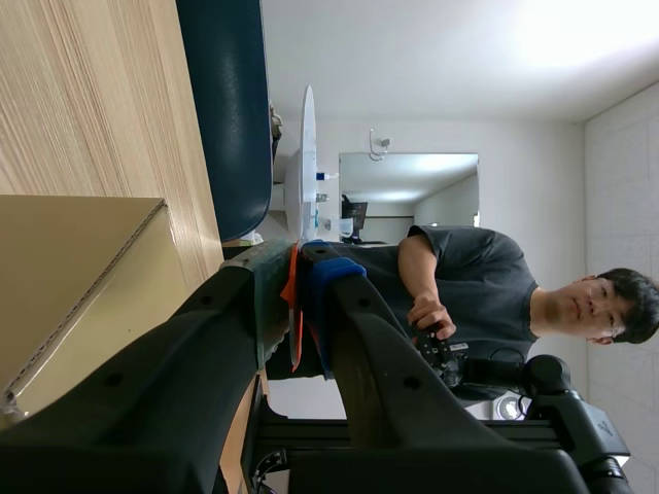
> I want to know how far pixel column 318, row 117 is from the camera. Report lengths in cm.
approximately 277.7cm
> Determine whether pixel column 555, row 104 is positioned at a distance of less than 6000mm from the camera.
yes
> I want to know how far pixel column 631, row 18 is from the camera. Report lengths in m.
approximately 1.572m
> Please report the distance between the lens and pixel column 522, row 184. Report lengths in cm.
approximately 273.1cm
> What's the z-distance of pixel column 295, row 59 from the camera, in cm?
approximately 196.9cm
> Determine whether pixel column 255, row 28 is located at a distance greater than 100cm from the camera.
no
